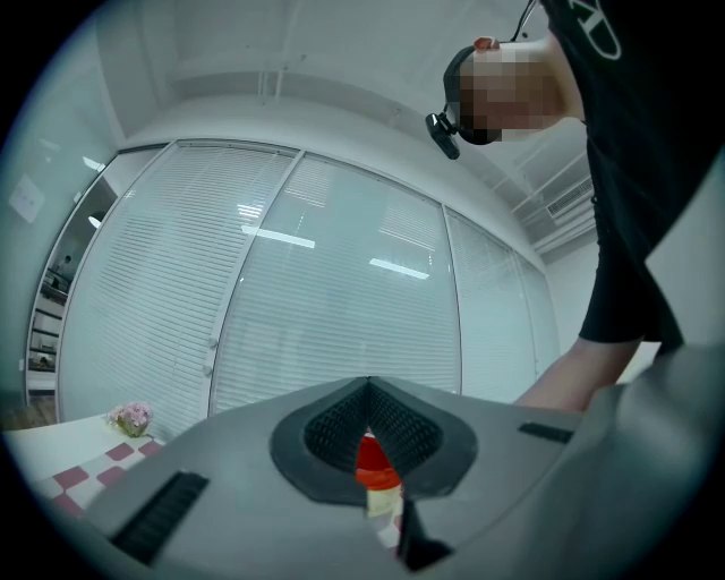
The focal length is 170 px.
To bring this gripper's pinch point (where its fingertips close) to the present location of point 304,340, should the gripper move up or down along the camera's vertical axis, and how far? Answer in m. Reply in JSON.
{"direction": "down", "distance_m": 0.133}

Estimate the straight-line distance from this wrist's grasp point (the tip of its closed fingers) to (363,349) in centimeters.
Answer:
58.6

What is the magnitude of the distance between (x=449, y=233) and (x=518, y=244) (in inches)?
53.98

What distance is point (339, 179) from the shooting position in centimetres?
90.4

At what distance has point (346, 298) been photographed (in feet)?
2.312

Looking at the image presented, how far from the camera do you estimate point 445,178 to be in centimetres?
135.8

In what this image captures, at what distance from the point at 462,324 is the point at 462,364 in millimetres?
226

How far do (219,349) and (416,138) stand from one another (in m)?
2.377

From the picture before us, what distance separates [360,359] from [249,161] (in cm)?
122.1

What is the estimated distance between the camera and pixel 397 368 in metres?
0.689

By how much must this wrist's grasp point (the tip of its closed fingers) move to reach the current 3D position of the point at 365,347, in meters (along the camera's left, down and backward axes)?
(0.007, 0.178, -0.561)

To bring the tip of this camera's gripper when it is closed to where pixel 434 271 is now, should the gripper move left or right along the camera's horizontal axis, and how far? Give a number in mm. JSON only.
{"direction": "right", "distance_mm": 391}

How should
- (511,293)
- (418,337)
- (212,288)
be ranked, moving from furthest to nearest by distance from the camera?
(511,293) > (418,337) > (212,288)

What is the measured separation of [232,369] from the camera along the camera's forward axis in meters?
0.473

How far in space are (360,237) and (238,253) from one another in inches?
21.81

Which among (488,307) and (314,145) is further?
(488,307)

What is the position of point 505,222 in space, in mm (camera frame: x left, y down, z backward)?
(-1704, -820, -1645)

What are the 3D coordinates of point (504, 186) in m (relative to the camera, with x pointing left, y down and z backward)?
(-2.024, -1.509, -1.837)

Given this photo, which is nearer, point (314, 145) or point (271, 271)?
point (271, 271)

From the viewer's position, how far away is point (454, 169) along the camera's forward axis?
5.033 feet

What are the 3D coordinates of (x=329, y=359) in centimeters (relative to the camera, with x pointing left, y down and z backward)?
(13.5, 26.1, -60.6)

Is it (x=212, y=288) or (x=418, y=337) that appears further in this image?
(x=418, y=337)

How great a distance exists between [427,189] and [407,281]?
843 millimetres

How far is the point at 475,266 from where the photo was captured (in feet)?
3.683

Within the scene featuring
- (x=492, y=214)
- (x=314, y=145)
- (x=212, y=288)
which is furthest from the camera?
(x=492, y=214)

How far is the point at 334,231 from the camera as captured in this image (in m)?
0.782

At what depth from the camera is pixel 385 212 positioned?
0.945 m
